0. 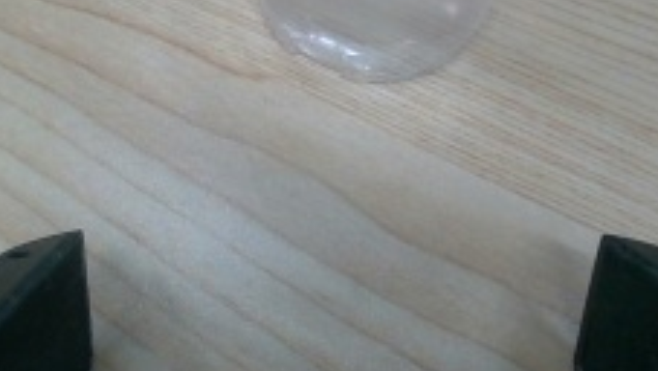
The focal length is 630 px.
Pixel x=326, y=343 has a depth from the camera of 10 centimeters.
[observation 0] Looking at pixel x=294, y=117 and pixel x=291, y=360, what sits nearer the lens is pixel x=291, y=360.
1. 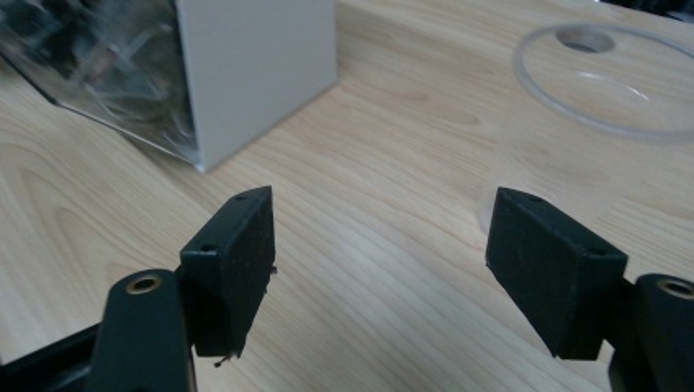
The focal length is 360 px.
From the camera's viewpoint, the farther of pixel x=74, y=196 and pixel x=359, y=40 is pixel x=359, y=40.
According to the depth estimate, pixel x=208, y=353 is 7 centimeters from the camera.
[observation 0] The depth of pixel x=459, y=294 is 11 centimeters.
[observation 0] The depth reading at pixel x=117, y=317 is 10 centimeters.
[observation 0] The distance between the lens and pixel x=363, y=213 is 12 centimeters.
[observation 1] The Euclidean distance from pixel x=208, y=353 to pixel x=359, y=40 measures 31 centimeters.
